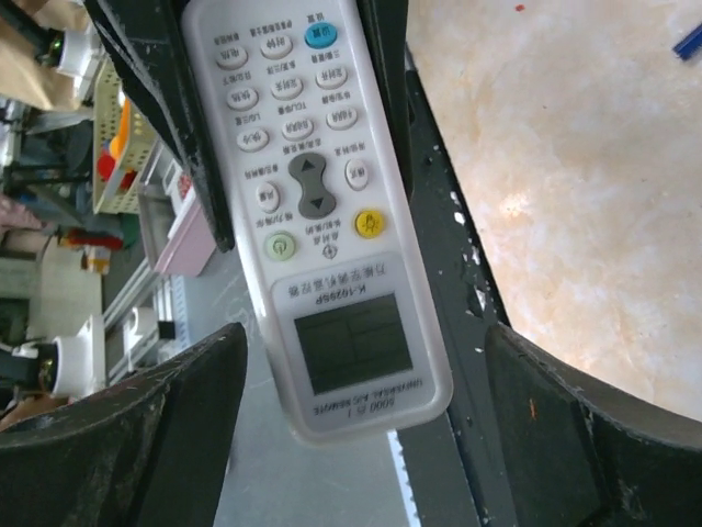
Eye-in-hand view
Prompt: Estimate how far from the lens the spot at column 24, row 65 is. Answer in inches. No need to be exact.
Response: It's 50 in away.

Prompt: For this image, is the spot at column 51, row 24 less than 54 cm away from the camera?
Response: No

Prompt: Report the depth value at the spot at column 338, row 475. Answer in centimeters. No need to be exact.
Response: The camera is 41 cm from the spot at column 338, row 475.

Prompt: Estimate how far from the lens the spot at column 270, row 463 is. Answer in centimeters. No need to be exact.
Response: It's about 49 cm away.

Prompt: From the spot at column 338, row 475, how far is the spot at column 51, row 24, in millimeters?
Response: Estimated: 1338 mm.

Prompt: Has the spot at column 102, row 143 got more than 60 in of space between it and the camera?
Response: No

